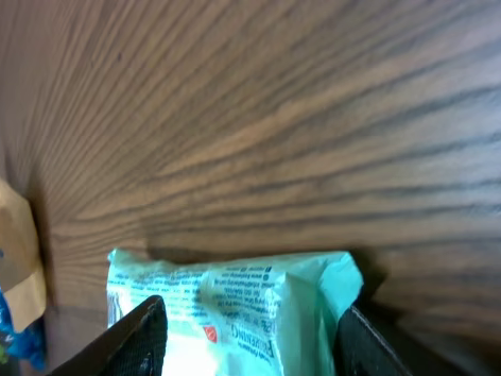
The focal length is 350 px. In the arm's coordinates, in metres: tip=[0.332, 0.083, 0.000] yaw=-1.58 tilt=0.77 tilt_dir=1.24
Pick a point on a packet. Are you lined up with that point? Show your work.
Packet: at (234, 308)
Spot straight below the gripper: (251, 316)
Error right in the picture ≈ -0.009 m
Error up in the picture ≈ -0.001 m
Picture right, in the arm's axes = (cos(yaw), sin(yaw)) = (cos(-1.58), sin(-1.58)) = (-0.009, -1.000)
Picture up, in the arm's axes = (-sin(yaw), cos(yaw)) = (1.000, -0.009)
Move = error right × picture right + error up × picture up = -0.009 × (-0.009, -1.000) + (-0.001) × (1.000, -0.009) = (-0.001, 0.009) m
New position = tip + move = (0.332, 0.083) + (-0.001, 0.009) = (0.331, 0.092) m
Distance to move = √((-0.001)² + 0.009²) = 0.009 m
Lined up (within 0.02 m)? 0.009 < 0.02, so yes
